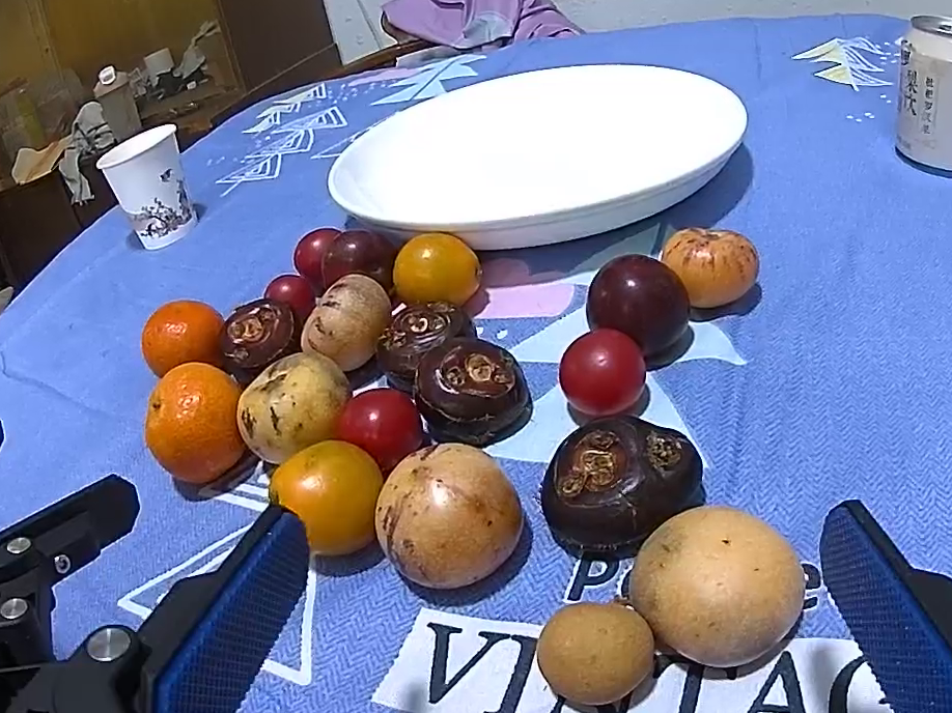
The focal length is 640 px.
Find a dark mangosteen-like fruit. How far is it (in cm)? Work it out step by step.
Position in the image: (621, 483)
Edges: (549, 527), (682, 435)
Size in pixels = sqrt((682 - 549)^2 + (527 - 435)^2) = 162 px
Physical size: about 4.7 cm
Depth = focal length * physical size / size in pixels = 640 * 4.7 / 162 = 18.6 cm
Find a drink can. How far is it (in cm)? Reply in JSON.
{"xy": [945, 108], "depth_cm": 31.1}
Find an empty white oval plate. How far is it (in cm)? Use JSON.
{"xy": [538, 157], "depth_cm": 41.0}
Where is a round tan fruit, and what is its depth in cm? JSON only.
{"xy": [717, 600], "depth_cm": 13.7}
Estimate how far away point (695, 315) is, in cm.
26.5
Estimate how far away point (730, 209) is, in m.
0.33
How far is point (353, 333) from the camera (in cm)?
24.9
